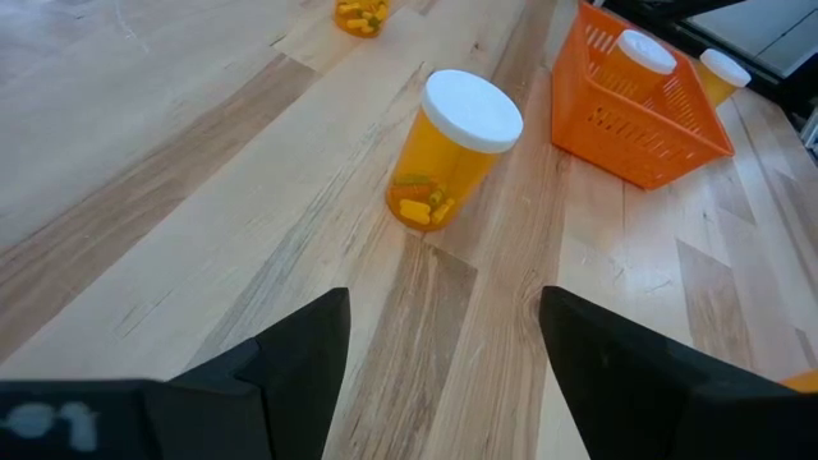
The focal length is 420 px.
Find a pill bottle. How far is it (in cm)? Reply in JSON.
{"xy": [467, 128], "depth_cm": 16.1}
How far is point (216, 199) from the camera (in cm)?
18.1
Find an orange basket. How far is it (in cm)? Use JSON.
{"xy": [648, 141], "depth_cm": 28.4}
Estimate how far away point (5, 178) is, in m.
0.154
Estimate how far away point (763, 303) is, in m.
0.282
